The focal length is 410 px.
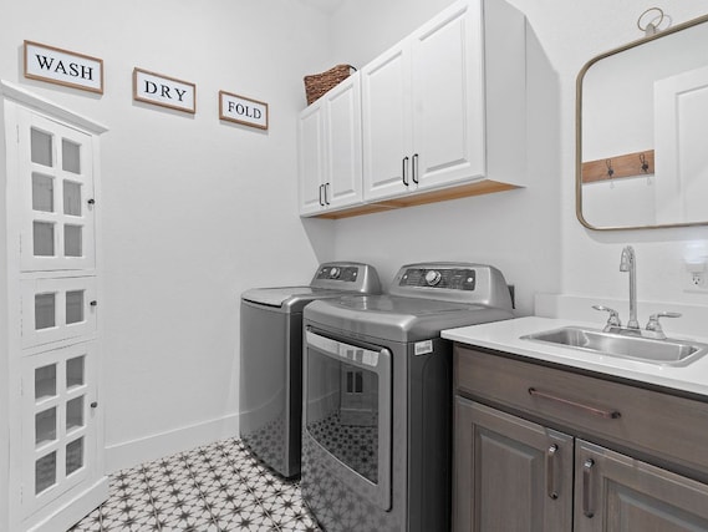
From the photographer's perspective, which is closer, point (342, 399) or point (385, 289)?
point (342, 399)

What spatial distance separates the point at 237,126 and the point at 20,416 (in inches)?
73.8

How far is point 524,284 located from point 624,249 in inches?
19.6

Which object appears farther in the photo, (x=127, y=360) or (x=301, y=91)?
(x=301, y=91)

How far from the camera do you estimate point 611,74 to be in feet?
5.17

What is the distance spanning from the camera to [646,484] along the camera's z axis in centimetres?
95

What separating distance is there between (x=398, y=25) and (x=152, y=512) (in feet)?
9.43

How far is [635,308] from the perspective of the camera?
1.42m

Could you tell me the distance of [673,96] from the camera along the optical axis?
1436 millimetres

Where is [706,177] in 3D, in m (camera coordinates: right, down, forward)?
(1.14, -0.29, 1.36)

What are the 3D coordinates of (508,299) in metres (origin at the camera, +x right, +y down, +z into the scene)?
(0.68, 0.15, 1.82)

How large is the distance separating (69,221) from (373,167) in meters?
1.45

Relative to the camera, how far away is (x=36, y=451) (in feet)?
4.99

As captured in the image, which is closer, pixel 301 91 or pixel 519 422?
pixel 519 422

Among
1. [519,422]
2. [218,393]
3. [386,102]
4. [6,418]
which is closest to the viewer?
[519,422]

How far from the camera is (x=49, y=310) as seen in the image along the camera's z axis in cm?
161

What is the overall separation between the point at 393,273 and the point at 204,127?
1.45m

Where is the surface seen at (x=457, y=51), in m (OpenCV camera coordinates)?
(0.43, -0.90, 1.74)

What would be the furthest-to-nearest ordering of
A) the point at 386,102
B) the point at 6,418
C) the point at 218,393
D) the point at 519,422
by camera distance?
1. the point at 218,393
2. the point at 386,102
3. the point at 6,418
4. the point at 519,422

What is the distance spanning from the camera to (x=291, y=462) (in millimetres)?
2003

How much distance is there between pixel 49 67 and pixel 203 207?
0.97 meters

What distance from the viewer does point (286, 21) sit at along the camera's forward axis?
2803 mm

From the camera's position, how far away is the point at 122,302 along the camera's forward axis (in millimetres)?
2154
